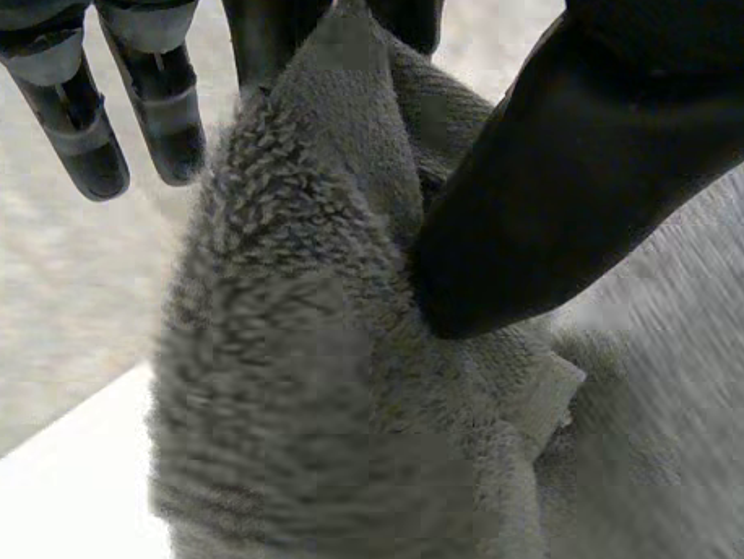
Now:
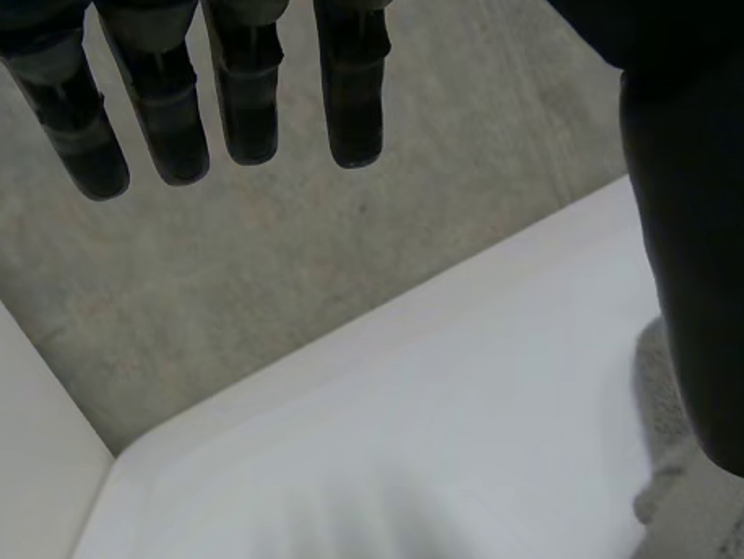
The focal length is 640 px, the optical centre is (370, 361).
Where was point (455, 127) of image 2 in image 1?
[57, 248]
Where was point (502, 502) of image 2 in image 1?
out of view
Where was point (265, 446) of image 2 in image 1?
out of view
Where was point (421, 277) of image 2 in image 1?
[45, 421]
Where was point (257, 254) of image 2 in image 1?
out of view
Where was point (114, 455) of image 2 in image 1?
out of view
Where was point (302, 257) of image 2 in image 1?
out of view
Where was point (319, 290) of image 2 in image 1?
out of view
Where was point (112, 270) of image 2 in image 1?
out of view
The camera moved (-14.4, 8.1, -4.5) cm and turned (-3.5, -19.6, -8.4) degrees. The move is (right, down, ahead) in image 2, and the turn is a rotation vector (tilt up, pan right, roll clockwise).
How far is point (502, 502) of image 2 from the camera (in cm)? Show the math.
In image 1: out of view, so can't triangulate
Estimated depth ≈ 30.9 cm
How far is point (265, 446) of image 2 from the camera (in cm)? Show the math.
In image 1: out of view, so can't triangulate
Estimated depth ≈ 50.4 cm
